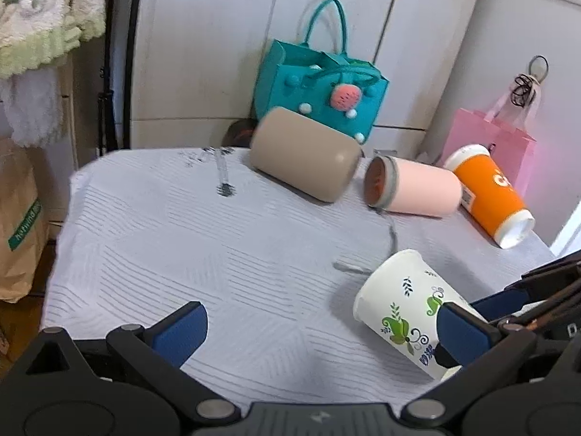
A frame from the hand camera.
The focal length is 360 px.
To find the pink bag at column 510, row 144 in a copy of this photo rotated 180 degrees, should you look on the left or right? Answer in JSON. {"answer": "left"}
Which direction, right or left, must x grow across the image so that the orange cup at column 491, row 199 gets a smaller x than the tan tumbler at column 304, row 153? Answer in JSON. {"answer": "left"}
